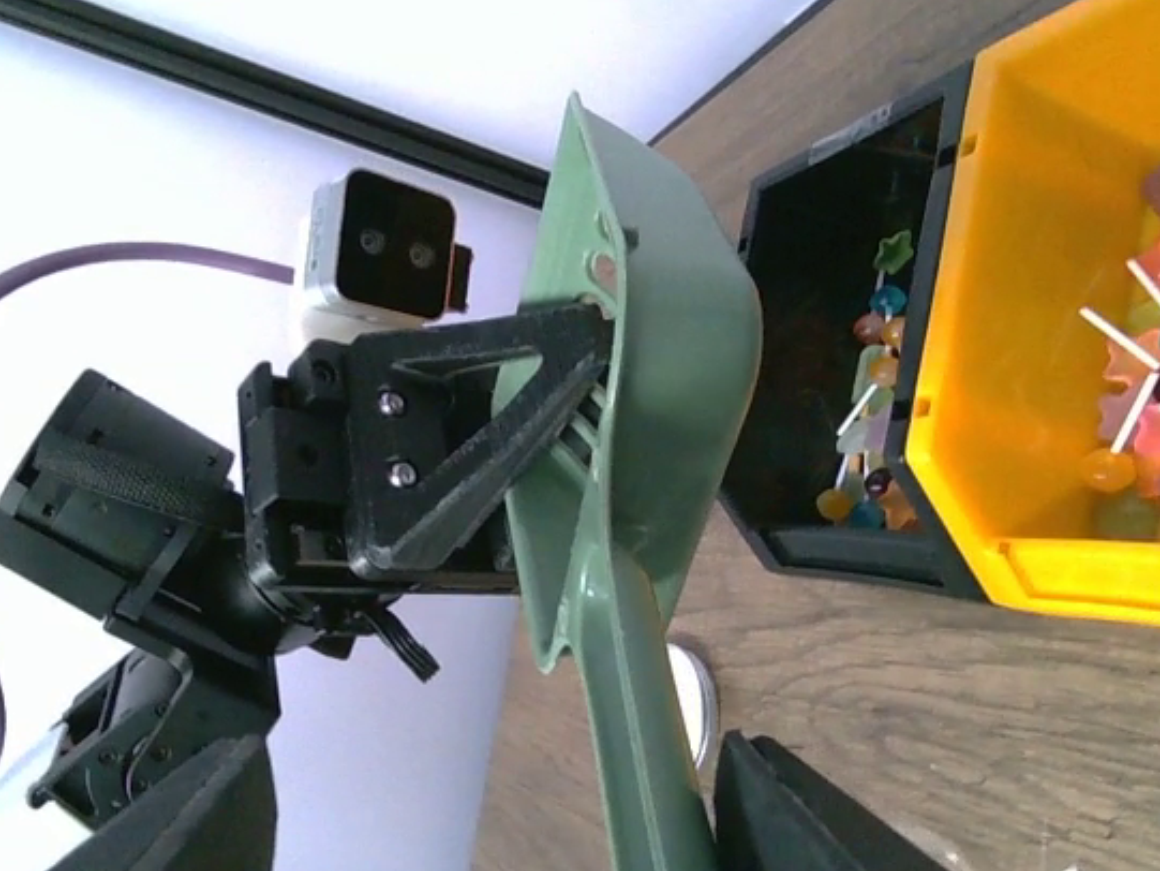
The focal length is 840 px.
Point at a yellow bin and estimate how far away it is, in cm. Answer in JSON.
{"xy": [1068, 106], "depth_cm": 27.3}
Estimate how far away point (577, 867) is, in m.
0.55
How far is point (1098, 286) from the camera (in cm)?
28.2
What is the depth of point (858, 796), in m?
0.35
